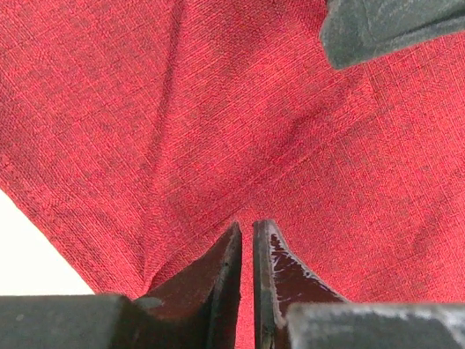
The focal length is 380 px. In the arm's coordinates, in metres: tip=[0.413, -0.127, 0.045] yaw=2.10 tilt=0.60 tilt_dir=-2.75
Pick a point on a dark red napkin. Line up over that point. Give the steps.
Dark red napkin: pixel (123, 76)
Where the gripper would land: (250, 205)
Error right in the picture ≈ -0.050 m
Error up in the picture ≈ 0.058 m
Picture right, in the arm's axes = (cos(yaw), sin(yaw)) = (cos(2.10), sin(2.10)) = (-0.505, 0.863)
Picture up, in the arm's axes = (-sin(yaw), cos(yaw)) = (-0.863, -0.505)
Move = error right * picture right + error up * picture up = -0.050 * (-0.505, 0.863) + 0.058 * (-0.863, -0.505) = (-0.025, -0.072) m
Target = tip + move = (0.413, -0.127) + (-0.025, -0.072) = (0.388, -0.199) m
Length of the move = sqrt((-0.025)^2 + (-0.072)^2) = 0.076 m
Lined up already (within 0.02 m)? 0.076 >= 0.02, so no
